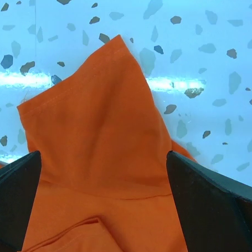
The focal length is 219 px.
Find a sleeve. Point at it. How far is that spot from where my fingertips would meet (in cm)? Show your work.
Where the fingertips would meet: at (103, 157), depth ≈ 14.9 cm
Sleeve: at (101, 116), depth ≈ 22.9 cm
Forward = object depth - fingertip depth = 22.9 - 14.9 = 8.0 cm
Right of the fingertips ≈ -0.3 cm
Down from the fingertips ≈ -3.3 cm
Distance = √(forward² + right² + down²) = √(8.0² + (-0.3)² + (-3.3)²) = 8.7 cm
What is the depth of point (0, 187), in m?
0.091
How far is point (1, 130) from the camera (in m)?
0.243
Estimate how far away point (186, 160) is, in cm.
12.1
